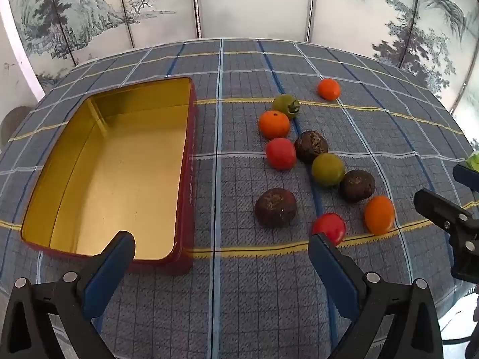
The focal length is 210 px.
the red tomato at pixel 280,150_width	30 mm
